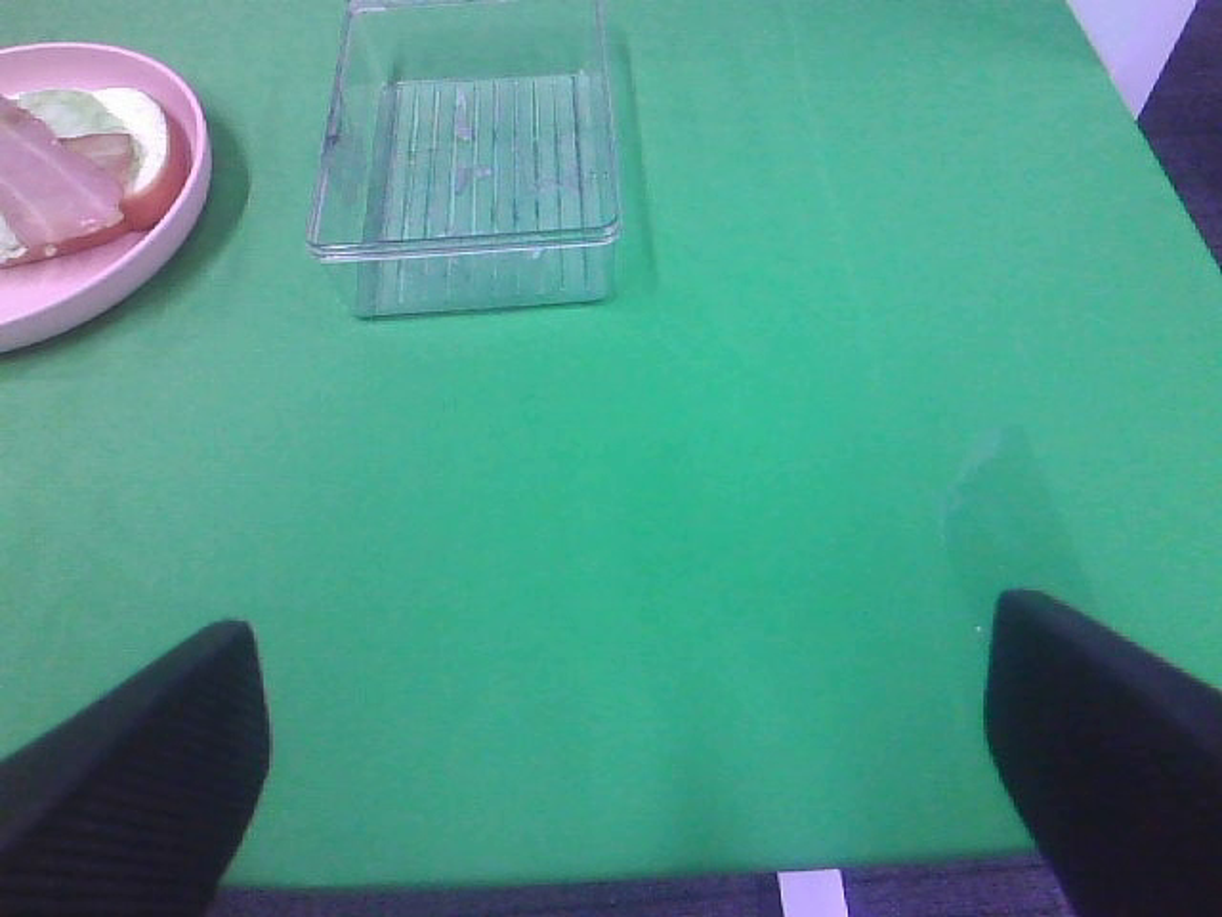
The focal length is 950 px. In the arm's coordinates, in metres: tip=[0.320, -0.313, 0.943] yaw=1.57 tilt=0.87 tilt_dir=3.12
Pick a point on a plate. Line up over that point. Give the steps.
Plate: at (52, 295)
Spot straight below the gripper: (583, 849)
Offset right in the picture ~ -0.241 m
Offset up in the picture ~ 0.236 m
Picture right, in the arm's axes = (cos(yaw), sin(yaw)) = (cos(1.57), sin(1.57)) = (0.001, 1.000)
Picture up, in the arm's axes = (-sin(yaw), cos(yaw)) = (-1.000, 0.001)
Move = offset right * picture right + offset up * picture up = -0.241 * (0.001, 1.000) + 0.236 * (-1.000, 0.001) = (-0.236, -0.241) m
New position = tip + move = (0.320, -0.313) + (-0.236, -0.241) = (0.084, -0.554) m
Length of the move = sqrt((-0.236)**2 + (-0.241)**2) = 0.337 m
Lined up already (within 0.02 m)? 0.337 >= 0.02, so no
